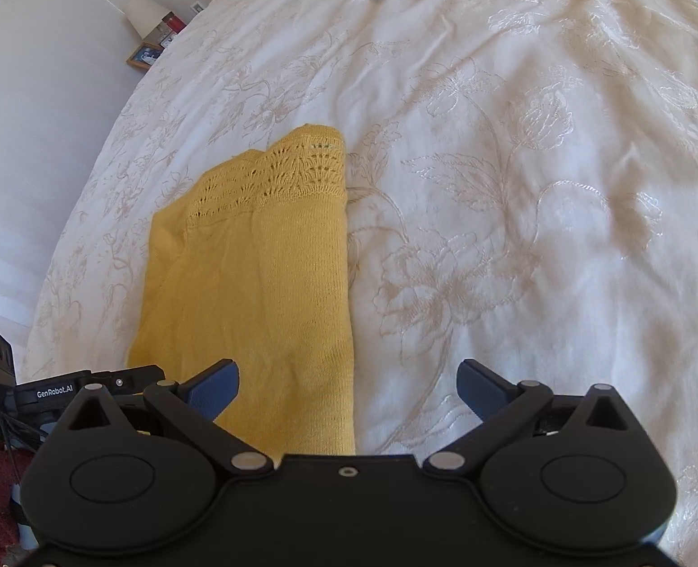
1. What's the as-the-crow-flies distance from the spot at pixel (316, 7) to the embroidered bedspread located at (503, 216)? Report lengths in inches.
Around 18 inches, point to point.
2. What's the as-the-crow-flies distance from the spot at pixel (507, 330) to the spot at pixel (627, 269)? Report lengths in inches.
Around 3 inches, point to point.
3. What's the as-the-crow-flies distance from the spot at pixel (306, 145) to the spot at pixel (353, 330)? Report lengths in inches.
Around 5 inches, point to point.
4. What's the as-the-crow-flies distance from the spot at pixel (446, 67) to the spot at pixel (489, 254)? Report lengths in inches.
Around 6 inches, point to point.
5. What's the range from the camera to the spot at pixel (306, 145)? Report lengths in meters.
The camera is 0.22 meters from the spot at pixel (306, 145).
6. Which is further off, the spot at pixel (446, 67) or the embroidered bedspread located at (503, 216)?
Probably the spot at pixel (446, 67).
